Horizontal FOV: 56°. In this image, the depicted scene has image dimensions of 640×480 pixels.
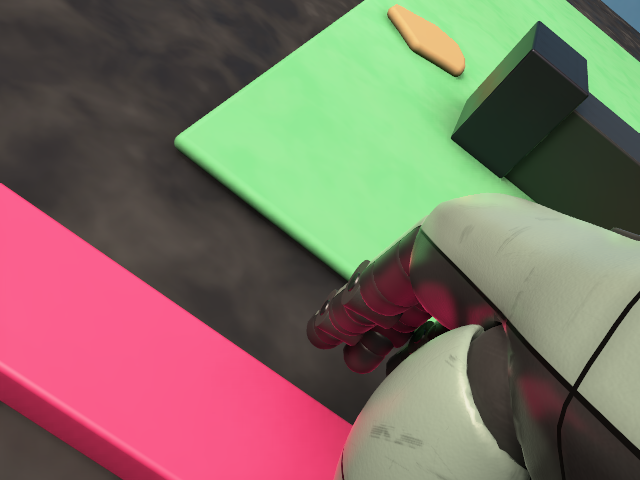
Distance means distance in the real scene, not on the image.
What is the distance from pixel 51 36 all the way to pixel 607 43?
103.4 cm

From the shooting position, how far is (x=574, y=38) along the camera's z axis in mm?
934

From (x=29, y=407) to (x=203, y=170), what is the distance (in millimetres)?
147

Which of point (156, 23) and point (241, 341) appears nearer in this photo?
point (241, 341)

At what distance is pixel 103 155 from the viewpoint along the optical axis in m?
0.26

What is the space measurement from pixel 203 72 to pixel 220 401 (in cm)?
21.3

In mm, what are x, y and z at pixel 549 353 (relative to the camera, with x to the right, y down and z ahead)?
(28, 14, 73)

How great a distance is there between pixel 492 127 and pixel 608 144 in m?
0.08

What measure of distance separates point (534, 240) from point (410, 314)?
0.355 ft

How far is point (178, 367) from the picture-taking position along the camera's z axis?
19.8 cm

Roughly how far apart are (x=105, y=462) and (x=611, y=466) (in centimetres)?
15.8

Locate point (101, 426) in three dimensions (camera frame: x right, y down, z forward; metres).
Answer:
(-0.063, 0.054, 0.172)

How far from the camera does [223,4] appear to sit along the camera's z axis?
1.345 ft

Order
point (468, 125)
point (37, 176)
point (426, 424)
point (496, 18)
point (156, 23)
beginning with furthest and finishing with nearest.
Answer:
point (496, 18)
point (468, 125)
point (156, 23)
point (37, 176)
point (426, 424)

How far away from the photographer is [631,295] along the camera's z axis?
0.227ft

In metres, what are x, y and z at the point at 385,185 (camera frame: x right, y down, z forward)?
(0.039, -0.032, 0.356)

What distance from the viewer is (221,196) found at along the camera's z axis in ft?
0.94

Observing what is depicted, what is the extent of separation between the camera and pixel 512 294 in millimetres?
88

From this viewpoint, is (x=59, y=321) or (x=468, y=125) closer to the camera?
(x=59, y=321)

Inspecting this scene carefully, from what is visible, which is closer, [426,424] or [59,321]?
[426,424]

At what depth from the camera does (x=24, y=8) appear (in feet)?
0.97

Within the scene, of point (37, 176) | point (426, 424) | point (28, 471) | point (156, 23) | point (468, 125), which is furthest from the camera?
point (468, 125)

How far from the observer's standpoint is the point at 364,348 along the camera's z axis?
0.21 meters
